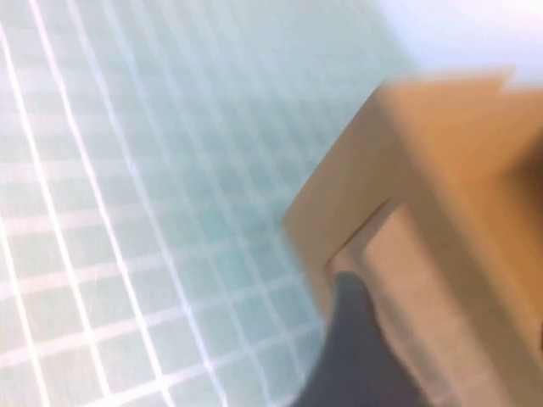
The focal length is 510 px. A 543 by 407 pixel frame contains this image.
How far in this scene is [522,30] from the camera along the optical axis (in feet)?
2.142

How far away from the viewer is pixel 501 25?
66.7cm

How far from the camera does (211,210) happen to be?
0.458 meters

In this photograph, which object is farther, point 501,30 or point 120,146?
point 501,30

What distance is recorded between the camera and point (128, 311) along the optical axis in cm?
37.2

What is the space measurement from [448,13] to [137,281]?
578 millimetres

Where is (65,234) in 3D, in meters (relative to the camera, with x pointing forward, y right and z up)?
(0.383, -0.148, -0.019)

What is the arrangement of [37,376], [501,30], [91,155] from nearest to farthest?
[37,376] < [91,155] < [501,30]

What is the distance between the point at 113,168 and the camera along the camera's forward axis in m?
0.435

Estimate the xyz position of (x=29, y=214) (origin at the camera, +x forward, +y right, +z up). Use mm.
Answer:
(378, -172, -4)

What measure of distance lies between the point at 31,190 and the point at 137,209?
0.080 meters

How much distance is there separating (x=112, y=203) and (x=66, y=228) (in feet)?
0.143

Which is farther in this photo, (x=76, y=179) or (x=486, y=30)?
(x=486, y=30)

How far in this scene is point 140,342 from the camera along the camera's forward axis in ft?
1.192

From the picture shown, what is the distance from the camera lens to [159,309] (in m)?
0.384

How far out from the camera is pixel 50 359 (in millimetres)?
331

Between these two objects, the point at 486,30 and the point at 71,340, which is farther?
the point at 486,30

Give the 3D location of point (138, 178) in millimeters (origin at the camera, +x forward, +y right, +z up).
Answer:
(441, -108, 26)

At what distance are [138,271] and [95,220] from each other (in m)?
0.053

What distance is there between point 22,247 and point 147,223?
9.5 centimetres

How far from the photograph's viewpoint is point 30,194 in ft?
1.270

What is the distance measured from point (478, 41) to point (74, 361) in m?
0.632

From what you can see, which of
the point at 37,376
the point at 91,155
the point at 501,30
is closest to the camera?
the point at 37,376
